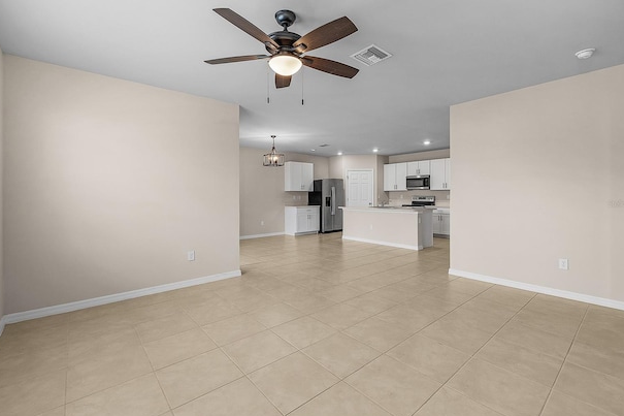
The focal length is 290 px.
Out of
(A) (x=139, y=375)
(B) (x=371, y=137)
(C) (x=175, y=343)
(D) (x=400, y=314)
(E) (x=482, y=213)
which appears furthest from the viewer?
(B) (x=371, y=137)

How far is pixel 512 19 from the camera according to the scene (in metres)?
2.19

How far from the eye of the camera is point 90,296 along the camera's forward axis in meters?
3.24

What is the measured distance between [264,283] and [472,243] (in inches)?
120

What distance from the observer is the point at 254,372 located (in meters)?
2.02

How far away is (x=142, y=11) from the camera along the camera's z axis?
6.96ft

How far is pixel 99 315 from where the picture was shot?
3014 millimetres

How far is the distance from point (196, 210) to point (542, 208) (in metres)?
4.47

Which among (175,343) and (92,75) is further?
(92,75)

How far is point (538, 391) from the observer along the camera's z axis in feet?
5.93

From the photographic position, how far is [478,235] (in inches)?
161

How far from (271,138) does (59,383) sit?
572cm

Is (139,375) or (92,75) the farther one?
(92,75)

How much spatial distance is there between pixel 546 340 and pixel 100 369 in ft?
11.5

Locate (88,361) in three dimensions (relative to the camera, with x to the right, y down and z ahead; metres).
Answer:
(-1.67, 1.15, 2.18)

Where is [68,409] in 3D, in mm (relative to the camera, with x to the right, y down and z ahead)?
(-1415, 1168, 1699)

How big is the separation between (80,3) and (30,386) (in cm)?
263

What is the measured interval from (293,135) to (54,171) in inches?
172

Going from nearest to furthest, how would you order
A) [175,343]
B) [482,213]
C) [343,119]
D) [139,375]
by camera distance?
[139,375] → [175,343] → [482,213] → [343,119]

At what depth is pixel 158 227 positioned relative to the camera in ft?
12.1

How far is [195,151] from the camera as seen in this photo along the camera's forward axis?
3.92m

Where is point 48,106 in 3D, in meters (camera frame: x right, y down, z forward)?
(-2.74, -1.05, 2.99)
